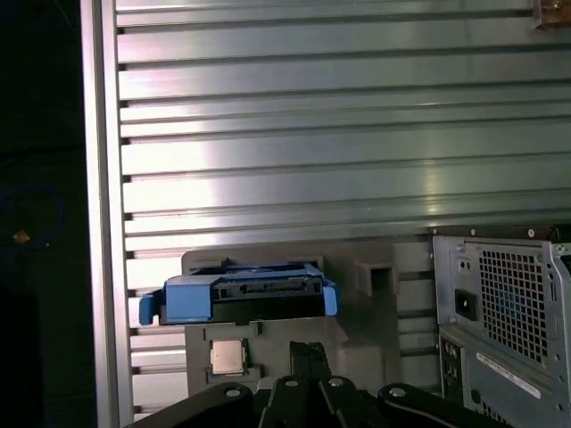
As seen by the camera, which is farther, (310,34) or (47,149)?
(47,149)

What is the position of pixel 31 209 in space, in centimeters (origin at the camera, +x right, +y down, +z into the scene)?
(-83.6, -2.6, 114.9)

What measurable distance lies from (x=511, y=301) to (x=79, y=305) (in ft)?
4.045

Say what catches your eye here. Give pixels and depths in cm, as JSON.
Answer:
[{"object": "flat silver-grey metal disk", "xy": [242, 299], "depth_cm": 21.2}]

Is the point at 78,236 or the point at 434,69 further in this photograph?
the point at 78,236

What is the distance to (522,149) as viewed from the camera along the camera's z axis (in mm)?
378

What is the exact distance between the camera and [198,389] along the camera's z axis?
1.150ft

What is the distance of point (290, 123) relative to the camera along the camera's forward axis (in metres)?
0.372

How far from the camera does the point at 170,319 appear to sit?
0.205 meters

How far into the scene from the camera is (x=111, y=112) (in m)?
0.369

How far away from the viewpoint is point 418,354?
366mm

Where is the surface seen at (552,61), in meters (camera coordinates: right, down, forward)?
(0.292, -0.171, 0.381)

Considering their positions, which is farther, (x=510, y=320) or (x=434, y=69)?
(x=434, y=69)

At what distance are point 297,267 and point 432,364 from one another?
18.6 cm

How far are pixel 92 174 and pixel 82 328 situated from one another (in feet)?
3.220

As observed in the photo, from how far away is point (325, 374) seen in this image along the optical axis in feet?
0.422

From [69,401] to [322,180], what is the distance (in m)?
1.228

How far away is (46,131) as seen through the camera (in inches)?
45.81
